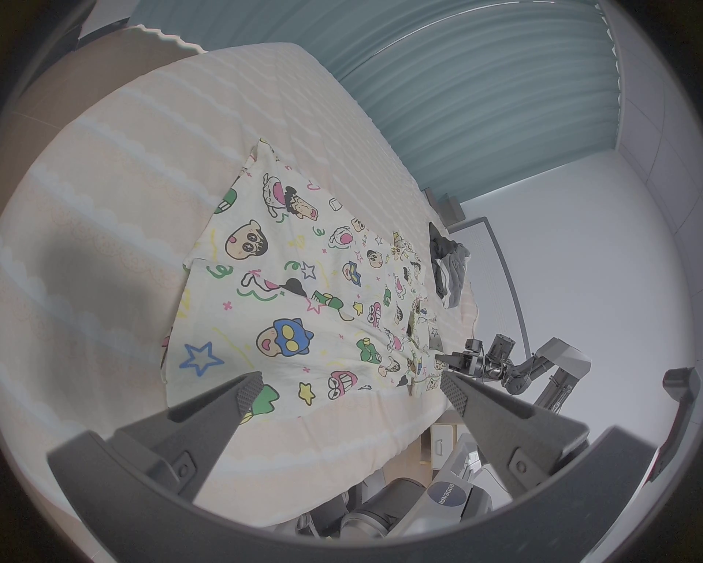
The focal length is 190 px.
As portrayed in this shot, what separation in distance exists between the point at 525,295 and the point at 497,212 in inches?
34.23

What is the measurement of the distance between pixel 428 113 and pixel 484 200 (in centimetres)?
111.8

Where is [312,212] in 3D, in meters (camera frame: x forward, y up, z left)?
(0.272, 0.103, 0.057)

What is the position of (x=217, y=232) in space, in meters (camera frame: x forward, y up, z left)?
(0.156, 0.047, 0.128)

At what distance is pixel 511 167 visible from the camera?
1.299m

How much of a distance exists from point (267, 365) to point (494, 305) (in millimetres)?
1733

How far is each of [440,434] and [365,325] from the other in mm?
1521

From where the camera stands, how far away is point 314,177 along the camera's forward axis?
30.8 cm

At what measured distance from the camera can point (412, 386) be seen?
36.3 cm

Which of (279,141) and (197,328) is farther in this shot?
(279,141)

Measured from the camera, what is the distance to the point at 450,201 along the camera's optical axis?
185.2 centimetres

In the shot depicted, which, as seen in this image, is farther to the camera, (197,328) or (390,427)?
(390,427)

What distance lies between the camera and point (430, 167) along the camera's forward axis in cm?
148.8

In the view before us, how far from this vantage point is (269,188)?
204 millimetres

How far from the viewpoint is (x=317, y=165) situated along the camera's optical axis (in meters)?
0.327

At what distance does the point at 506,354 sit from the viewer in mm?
379

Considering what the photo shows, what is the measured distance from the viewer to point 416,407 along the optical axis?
364 millimetres

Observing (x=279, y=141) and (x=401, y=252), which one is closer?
(x=279, y=141)

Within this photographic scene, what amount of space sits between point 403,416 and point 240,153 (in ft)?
1.666

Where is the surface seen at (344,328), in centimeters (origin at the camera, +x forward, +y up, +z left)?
(23.3, -5.9, 0.8)

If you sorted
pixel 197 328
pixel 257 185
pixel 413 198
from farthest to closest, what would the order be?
pixel 413 198, pixel 257 185, pixel 197 328

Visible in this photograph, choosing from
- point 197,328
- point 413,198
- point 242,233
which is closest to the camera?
point 197,328

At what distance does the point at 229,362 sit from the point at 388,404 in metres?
0.275
